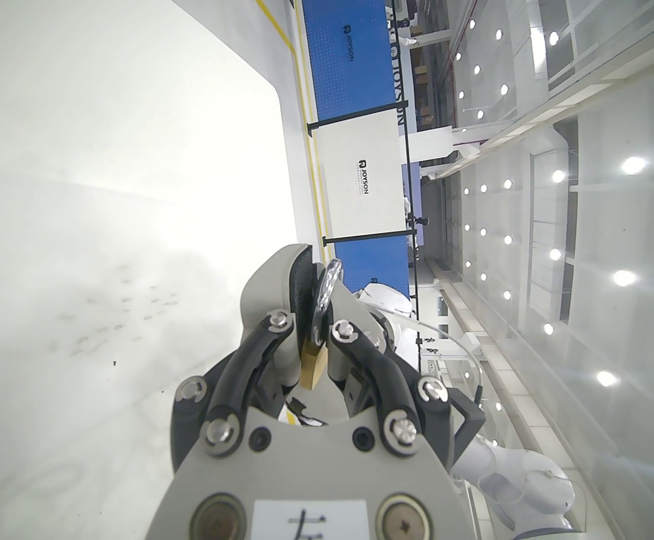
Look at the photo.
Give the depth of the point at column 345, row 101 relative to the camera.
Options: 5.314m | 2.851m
2.851m
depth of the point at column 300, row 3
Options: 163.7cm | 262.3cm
262.3cm
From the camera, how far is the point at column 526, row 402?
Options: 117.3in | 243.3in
243.3in
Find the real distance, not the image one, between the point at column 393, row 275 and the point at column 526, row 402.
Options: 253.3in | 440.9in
253.3in
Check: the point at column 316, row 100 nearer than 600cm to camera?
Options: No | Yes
Yes
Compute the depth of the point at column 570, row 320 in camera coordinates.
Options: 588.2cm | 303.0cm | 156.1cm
588.2cm
